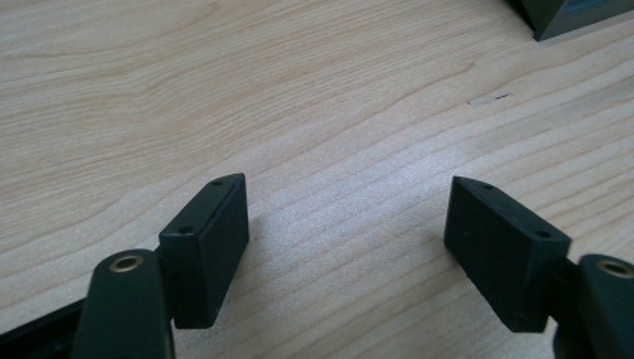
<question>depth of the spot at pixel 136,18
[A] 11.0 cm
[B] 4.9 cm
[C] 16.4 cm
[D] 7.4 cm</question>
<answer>C</answer>
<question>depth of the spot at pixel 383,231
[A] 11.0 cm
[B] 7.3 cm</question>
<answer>A</answer>
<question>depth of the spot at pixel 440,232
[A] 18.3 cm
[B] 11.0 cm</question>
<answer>B</answer>
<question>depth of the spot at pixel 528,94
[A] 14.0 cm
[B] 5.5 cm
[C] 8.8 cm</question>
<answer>A</answer>
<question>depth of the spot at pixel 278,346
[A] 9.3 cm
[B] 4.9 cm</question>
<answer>A</answer>
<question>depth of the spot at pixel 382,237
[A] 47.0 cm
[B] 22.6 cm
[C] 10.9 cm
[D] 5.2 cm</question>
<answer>C</answer>
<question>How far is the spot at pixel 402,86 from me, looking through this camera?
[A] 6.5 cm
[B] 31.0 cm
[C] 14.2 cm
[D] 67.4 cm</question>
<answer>C</answer>
